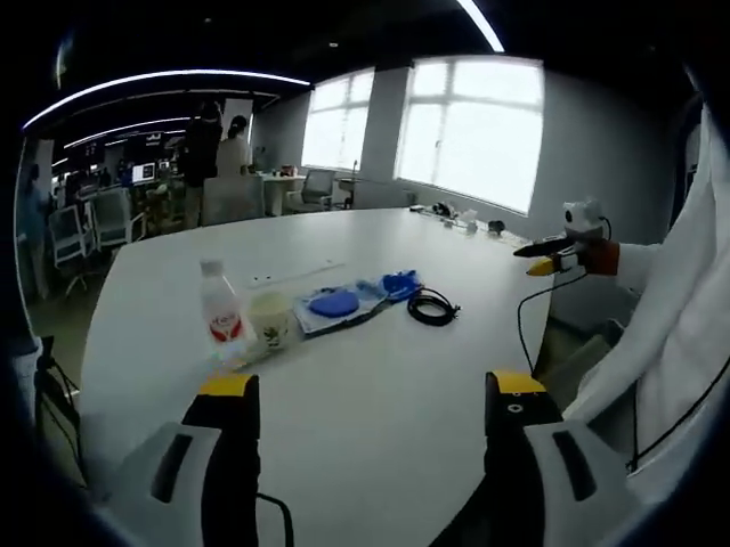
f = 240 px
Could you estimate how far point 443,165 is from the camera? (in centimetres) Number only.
249.9

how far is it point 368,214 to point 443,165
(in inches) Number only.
64.1

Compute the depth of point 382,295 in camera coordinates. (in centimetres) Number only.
52.1

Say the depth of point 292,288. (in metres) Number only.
0.540

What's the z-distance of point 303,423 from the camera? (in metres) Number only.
0.251

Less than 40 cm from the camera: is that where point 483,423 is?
Yes

